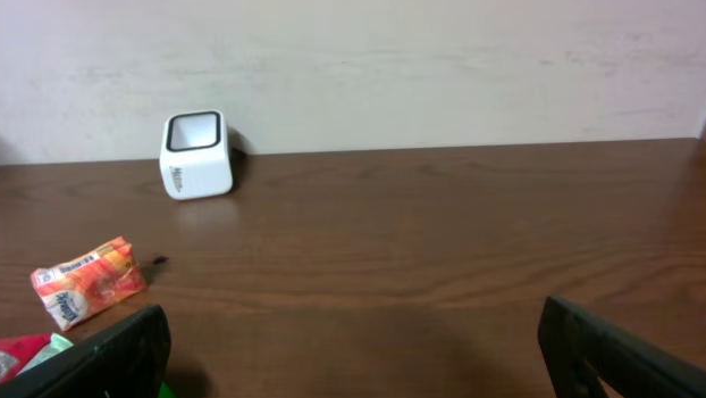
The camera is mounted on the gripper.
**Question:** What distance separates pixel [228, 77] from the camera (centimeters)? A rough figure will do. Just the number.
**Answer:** 55

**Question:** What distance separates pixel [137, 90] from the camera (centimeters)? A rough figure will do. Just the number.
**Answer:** 56

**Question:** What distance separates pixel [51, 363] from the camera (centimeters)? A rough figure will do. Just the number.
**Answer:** 6

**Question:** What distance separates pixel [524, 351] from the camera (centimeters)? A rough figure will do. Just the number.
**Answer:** 27

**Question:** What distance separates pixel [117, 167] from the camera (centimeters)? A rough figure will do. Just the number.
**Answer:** 60

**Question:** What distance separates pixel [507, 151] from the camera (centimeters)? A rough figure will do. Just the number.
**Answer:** 57

